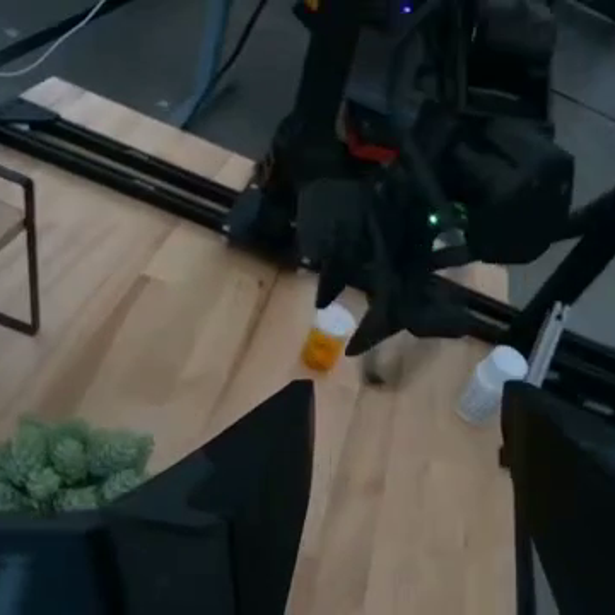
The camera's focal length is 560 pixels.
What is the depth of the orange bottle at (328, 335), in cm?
64.8
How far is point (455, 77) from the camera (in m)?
0.342
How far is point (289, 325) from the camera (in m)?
0.660
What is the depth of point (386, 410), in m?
0.627
